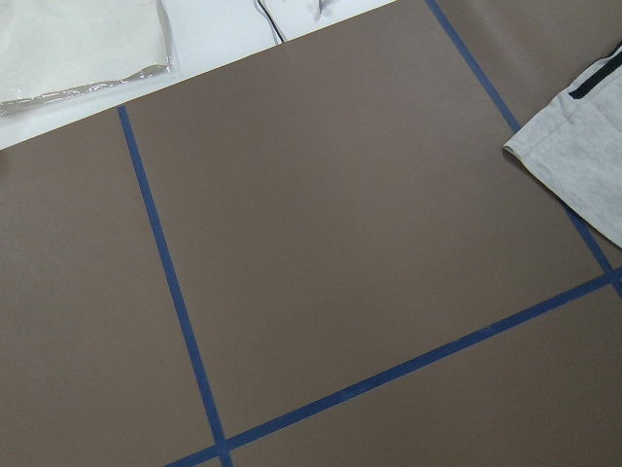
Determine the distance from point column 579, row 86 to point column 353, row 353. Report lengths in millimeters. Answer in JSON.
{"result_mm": 392}

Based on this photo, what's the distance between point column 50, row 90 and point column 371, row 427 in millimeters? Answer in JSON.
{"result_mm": 648}

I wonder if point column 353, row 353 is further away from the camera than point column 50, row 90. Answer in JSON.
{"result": false}

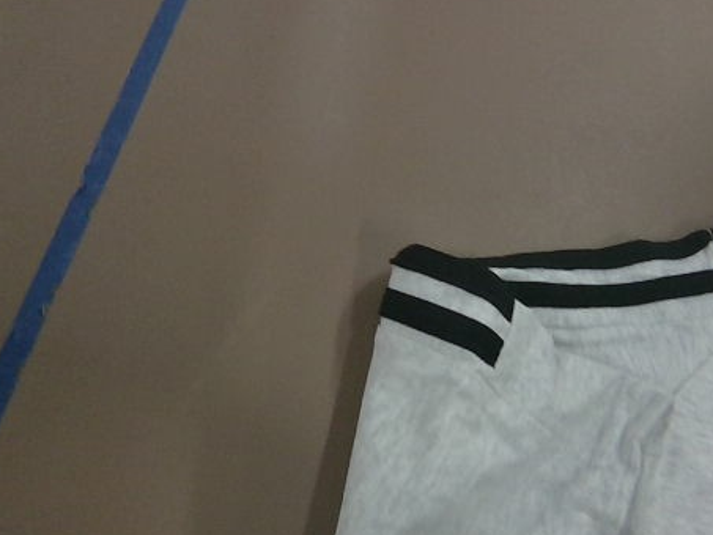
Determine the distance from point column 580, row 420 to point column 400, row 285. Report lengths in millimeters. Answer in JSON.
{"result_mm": 95}

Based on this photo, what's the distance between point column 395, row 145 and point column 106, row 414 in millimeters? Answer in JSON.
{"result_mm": 172}

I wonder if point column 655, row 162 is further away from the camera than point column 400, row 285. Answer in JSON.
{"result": true}

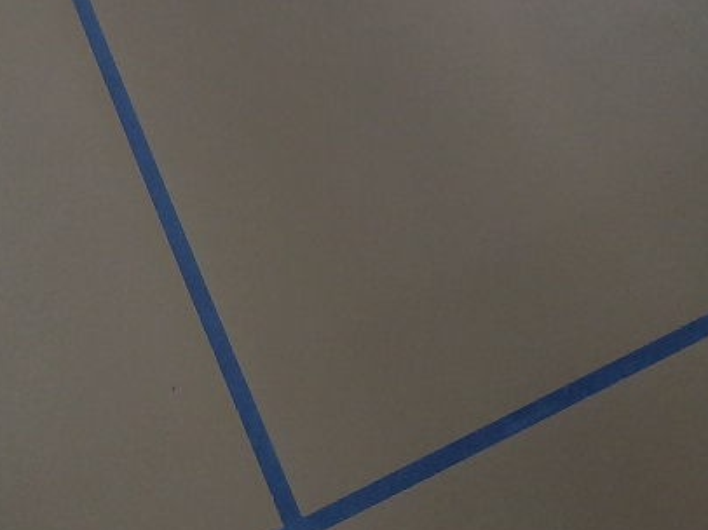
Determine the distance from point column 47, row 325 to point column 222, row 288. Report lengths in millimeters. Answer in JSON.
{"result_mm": 100}

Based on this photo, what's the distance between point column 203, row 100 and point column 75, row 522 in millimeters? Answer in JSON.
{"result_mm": 241}

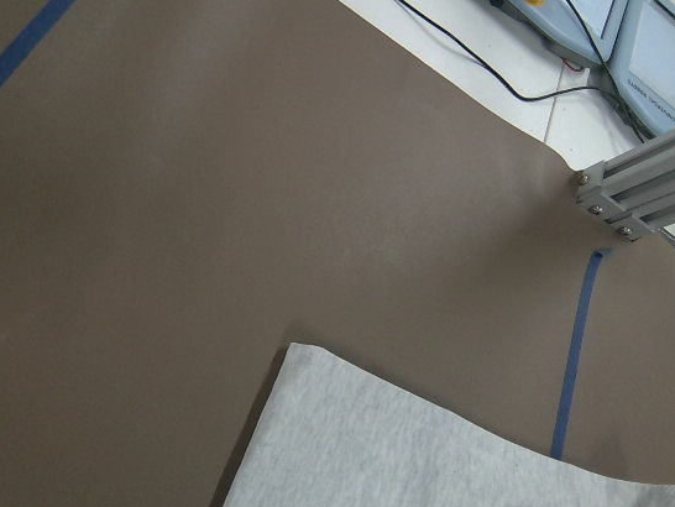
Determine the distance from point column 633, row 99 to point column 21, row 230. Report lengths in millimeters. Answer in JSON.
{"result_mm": 659}

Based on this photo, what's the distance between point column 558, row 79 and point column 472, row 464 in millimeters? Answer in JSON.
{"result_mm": 493}

